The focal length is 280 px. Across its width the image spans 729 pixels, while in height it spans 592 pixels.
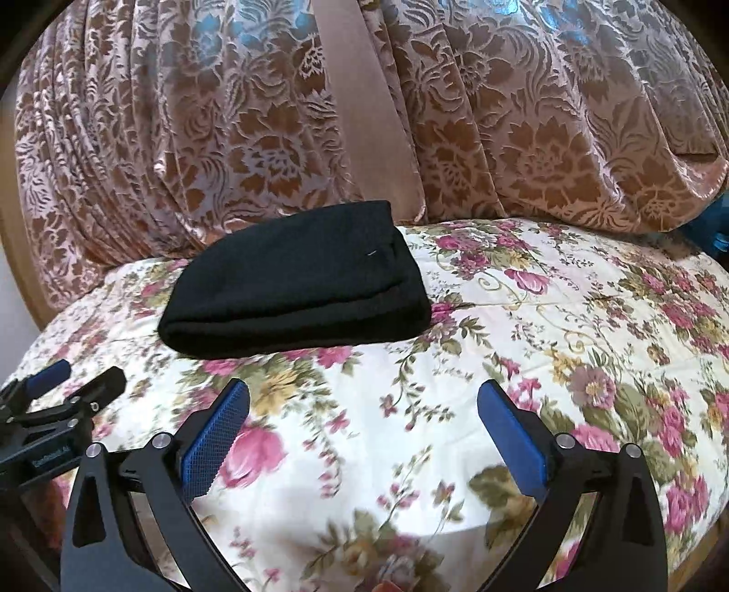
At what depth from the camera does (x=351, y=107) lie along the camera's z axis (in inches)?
14.21

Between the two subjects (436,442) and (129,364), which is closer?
(436,442)

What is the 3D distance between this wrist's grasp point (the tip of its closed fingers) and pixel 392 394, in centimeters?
9.1

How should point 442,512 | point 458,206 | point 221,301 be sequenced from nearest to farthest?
point 442,512 → point 221,301 → point 458,206

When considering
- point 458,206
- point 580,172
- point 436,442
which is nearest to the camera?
point 436,442

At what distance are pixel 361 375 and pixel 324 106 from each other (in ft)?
1.552

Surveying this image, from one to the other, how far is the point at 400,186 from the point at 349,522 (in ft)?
1.525

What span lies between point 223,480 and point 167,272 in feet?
1.768

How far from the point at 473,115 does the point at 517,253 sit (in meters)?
0.249

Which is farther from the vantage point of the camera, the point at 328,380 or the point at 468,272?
the point at 468,272

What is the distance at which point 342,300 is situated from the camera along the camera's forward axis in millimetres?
248

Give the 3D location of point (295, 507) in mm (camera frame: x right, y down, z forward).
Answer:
(-43, 127, 139)

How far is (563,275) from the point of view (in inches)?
12.62

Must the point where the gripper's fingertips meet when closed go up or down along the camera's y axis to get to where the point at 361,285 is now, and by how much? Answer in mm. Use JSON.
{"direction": "up", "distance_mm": 54}

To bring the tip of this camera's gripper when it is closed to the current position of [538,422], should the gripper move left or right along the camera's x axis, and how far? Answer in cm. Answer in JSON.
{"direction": "right", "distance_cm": 5.7}

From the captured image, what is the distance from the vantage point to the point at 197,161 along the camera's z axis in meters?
0.401

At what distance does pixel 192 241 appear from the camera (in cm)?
51.3

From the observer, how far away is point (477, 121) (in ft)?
1.308

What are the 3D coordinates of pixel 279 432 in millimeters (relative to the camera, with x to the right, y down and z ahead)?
(-64, 96, 190)

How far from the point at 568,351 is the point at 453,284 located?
159mm

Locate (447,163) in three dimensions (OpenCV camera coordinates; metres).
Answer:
(0.150, -0.257, 0.447)

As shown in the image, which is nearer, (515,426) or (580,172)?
(515,426)

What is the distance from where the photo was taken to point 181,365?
0.264 meters

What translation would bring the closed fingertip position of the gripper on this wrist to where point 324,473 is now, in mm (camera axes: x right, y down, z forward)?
(-28, 74, 30)

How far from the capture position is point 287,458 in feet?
0.558

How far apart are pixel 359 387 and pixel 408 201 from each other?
356 mm

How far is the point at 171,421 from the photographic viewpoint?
200 millimetres
